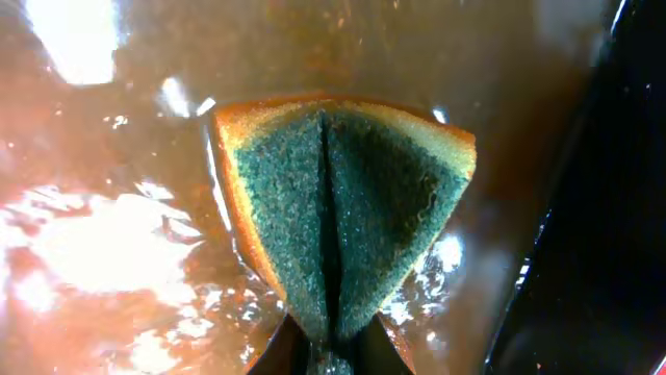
Give a pixel on a sponge, and its distance along the optical axis in inches. column 343, row 218, 3 in
Find the depth of the spot at pixel column 321, row 307. [inches] Round it. Just the number. 3
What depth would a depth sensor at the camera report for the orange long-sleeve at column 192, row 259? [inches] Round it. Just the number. no orange long-sleeve in view
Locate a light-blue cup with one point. not in frame
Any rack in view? no
Quick one: depth of the spot at pixel column 112, row 250? [inches] Round it. Just the number. 3
